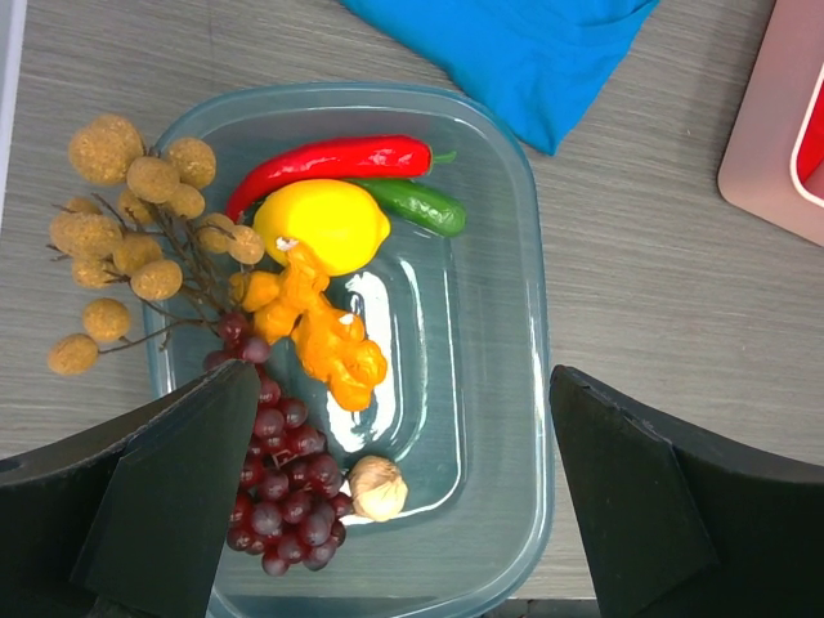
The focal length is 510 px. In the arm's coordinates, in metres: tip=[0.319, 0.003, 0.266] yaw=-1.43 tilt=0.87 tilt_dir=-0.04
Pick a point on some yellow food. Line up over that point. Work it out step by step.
Yellow food: at (330, 215)
Spot straight below the gripper: (344, 331)
Gap right in the image ≈ -0.009 m
Gap up in the image ≈ 0.074 m
Image right, in the arm's axes = (cos(yaw), sin(yaw)) = (cos(-1.43), sin(-1.43)) = (0.140, -0.990)
Image up, in the arm's axes = (-sin(yaw), cos(yaw)) = (0.990, 0.140)
Move = gap right × image right + gap up × image up = -0.009 × (0.140, -0.990) + 0.074 × (0.990, 0.140) = (0.072, 0.019) m
Goal = tip + move = (0.319, 0.003) + (0.072, 0.019) = (0.391, 0.022) m
Distance to move = √(0.072² + 0.019²) = 0.074 m
Lined up to begin with (within 0.02 m)? 0.074 ≥ 0.02, so no
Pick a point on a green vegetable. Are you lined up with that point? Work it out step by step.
Green vegetable: at (421, 205)
Spot straight below the gripper: (344, 331)
Gap right in the image ≈ 0.059 m
Gap up in the image ≈ 0.089 m
Image right, in the arm's axes = (cos(yaw), sin(yaw)) = (cos(-1.43), sin(-1.43)) = (0.140, -0.990)
Image up, in the arm's axes = (-sin(yaw), cos(yaw)) = (0.990, 0.140)
Move = gap right × image right + gap up × image up = 0.059 × (0.140, -0.990) + 0.089 × (0.990, 0.140) = (0.096, -0.046) m
Goal = tip + move = (0.319, 0.003) + (0.096, -0.046) = (0.415, -0.043) m
Distance to move = √(0.096² + (-0.046)²) = 0.106 m
Lined up (within 0.02 m)? 0.106 ≥ 0.02, so no
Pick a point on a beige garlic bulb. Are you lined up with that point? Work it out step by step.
Beige garlic bulb: at (379, 488)
Spot straight below the gripper: (344, 331)
Gap right in the image ≈ 0.028 m
Gap up in the image ≈ -0.117 m
Image right, in the arm's axes = (cos(yaw), sin(yaw)) = (cos(-1.43), sin(-1.43)) = (0.140, -0.990)
Image up, in the arm's axes = (-sin(yaw), cos(yaw)) = (0.990, 0.140)
Move = gap right × image right + gap up × image up = 0.028 × (0.140, -0.990) + (-0.117) × (0.990, 0.140) = (-0.112, -0.044) m
Goal = tip + move = (0.319, 0.003) + (-0.112, -0.044) = (0.207, -0.041) m
Distance to move = √((-0.112)² + (-0.044)²) = 0.120 m
Lined up (within 0.02 m)? 0.120 ≥ 0.02, so no
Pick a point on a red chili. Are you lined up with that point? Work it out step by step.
Red chili: at (381, 155)
Spot straight below the gripper: (344, 331)
Gap right in the image ≈ 0.026 m
Gap up in the image ≈ 0.117 m
Image right, in the arm's axes = (cos(yaw), sin(yaw)) = (cos(-1.43), sin(-1.43)) = (0.140, -0.990)
Image up, in the arm's axes = (-sin(yaw), cos(yaw)) = (0.990, 0.140)
Move = gap right × image right + gap up × image up = 0.026 × (0.140, -0.990) + 0.117 × (0.990, 0.140) = (0.119, -0.009) m
Goal = tip + move = (0.319, 0.003) + (0.119, -0.009) = (0.438, -0.006) m
Distance to move = √(0.119² + (-0.009)²) = 0.119 m
Lined up (within 0.02 m)? 0.119 ≥ 0.02, so no
